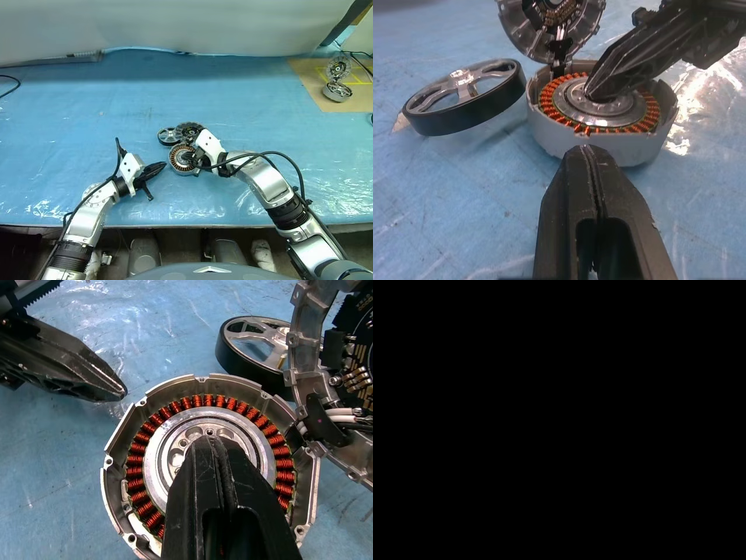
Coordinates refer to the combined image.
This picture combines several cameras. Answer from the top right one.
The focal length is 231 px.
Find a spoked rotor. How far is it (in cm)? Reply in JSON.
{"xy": [460, 105], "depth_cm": 12.7}
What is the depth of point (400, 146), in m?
0.149
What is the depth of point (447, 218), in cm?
11.4
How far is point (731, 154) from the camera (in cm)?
15.9
